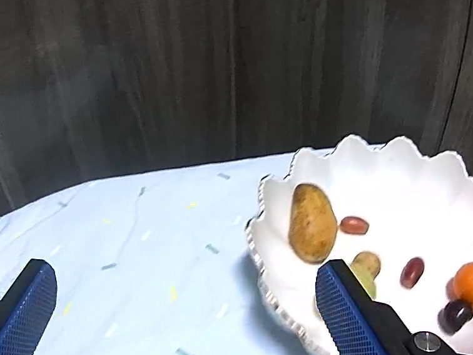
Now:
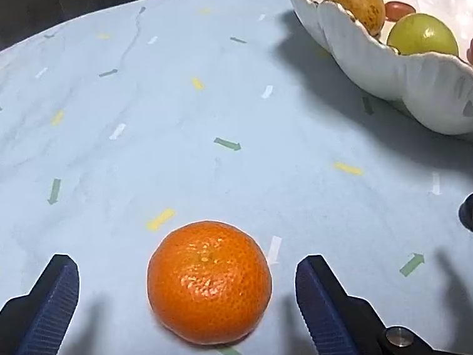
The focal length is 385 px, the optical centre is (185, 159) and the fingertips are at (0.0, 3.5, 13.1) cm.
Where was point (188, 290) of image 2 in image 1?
out of view
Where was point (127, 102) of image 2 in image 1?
[120, 301]
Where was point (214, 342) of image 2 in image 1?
out of view
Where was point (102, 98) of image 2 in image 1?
[102, 293]
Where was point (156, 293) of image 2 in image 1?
out of view
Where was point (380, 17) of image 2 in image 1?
[328, 247]
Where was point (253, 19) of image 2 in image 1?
[229, 221]
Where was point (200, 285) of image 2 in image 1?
out of view
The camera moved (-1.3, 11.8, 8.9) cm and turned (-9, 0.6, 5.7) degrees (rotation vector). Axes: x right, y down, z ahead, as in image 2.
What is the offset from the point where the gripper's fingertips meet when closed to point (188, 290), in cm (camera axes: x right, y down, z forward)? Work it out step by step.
Same point in image 1: out of view, so can't triangulate
Depth by eye ≈ 11.9 cm
Right of the camera ≈ 0.1 cm
Down from the camera ≈ 4.2 cm
Offset = (right, down, depth) - fingertips = (0.1, 4.2, 11.9) - (0.0, 3.5, 13.1) = (0.1, 0.7, -1.2) cm
Would closing now pinch that exact spot? yes
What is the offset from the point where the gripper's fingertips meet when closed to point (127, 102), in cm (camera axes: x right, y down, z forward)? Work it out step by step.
Same point in image 1: (120, 301)
Lens distortion: too large to triangulate
Depth by eye ≈ 24.7 cm
Right of the camera ≈ -3.8 cm
Down from the camera ≈ -3.8 cm
Offset = (right, down, depth) - fingertips = (-3.8, -3.8, 24.7) - (0.0, 3.5, 13.1) = (-3.8, -7.3, 11.6) cm
Would closing now pinch that exact spot? no
